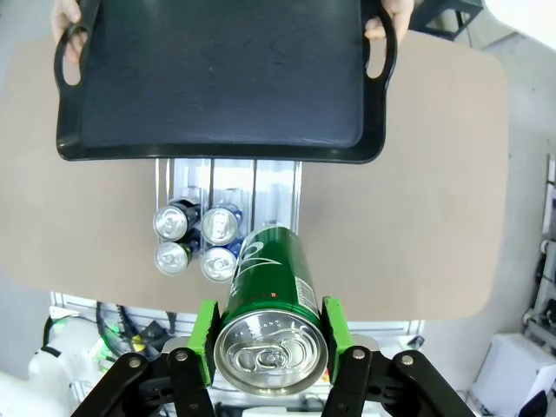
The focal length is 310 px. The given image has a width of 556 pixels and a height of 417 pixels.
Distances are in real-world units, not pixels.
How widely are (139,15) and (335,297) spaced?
574 mm

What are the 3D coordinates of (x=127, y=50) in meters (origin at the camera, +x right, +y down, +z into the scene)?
(-0.188, -0.206, 0.324)

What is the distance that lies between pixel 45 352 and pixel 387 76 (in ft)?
2.783

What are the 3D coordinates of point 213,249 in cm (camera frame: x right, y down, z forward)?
(-9.0, 4.5, 42.8)

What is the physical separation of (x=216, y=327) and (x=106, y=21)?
40.8 centimetres

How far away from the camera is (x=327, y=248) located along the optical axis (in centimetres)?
58.0

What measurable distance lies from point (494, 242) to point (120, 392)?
738mm

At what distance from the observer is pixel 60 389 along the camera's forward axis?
1.622ft

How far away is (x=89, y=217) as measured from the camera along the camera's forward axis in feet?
1.837

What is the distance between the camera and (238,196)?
554 mm

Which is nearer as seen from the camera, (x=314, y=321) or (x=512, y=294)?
(x=314, y=321)

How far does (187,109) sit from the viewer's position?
33.8cm

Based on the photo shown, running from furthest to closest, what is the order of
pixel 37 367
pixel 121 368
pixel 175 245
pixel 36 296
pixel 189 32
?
1. pixel 36 296
2. pixel 37 367
3. pixel 175 245
4. pixel 189 32
5. pixel 121 368

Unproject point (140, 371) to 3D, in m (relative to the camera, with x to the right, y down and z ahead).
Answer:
(-0.045, 0.050, 0.087)

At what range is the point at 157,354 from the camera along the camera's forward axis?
0.743 meters

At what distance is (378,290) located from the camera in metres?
0.595

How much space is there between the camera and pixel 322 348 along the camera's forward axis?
4.45 inches

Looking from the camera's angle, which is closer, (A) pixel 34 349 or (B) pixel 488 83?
(B) pixel 488 83

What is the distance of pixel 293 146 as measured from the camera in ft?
1.134

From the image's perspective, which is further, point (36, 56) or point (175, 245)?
point (36, 56)

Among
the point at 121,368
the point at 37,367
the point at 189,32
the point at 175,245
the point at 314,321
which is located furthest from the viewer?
the point at 37,367

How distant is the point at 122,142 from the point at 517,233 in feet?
6.655

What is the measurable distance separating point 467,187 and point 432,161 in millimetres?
103
